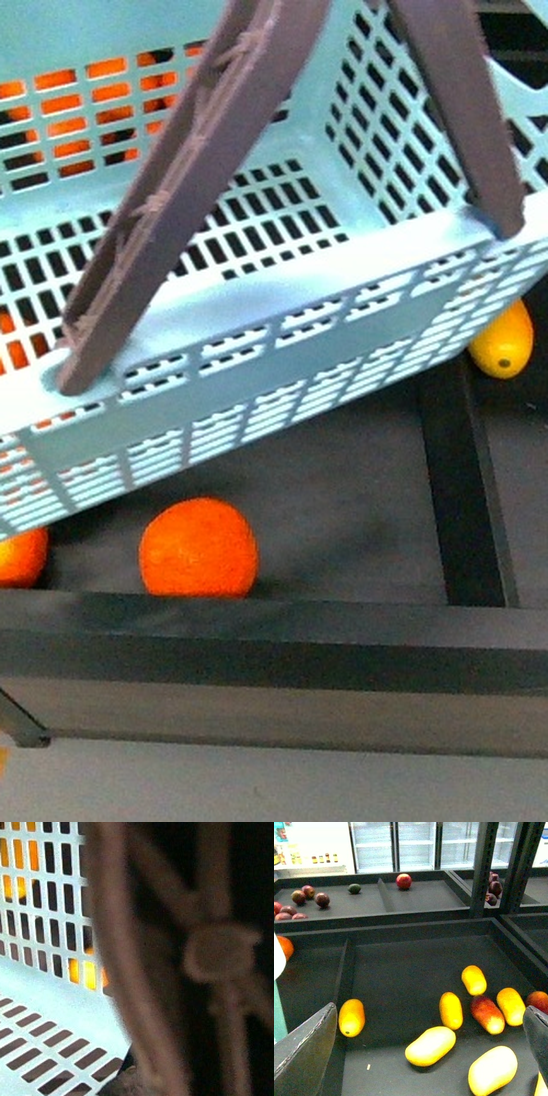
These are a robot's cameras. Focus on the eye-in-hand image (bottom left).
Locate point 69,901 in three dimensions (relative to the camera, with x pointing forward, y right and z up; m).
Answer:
(0.283, -0.044, 0.038)

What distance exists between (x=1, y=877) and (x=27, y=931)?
43 mm

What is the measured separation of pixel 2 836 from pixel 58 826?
53 millimetres

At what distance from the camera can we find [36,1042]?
0.290 metres

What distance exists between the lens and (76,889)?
0.277 m

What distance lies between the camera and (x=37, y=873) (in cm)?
29.0

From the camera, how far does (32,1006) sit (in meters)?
0.317

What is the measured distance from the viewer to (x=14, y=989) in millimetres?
332

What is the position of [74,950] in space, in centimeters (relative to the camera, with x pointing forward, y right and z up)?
(30.1, -4.3, 0.6)

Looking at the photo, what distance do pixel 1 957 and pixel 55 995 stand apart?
59mm

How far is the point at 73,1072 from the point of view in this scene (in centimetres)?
26.7

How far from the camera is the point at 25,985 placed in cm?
33.4

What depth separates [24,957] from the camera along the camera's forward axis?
0.330m

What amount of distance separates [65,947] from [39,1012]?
51 millimetres

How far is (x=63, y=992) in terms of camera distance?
1.042ft

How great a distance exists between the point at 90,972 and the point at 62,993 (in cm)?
3.4

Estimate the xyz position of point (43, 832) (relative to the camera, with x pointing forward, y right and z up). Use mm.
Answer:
(274, -60, 81)

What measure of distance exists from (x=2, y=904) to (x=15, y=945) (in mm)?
32
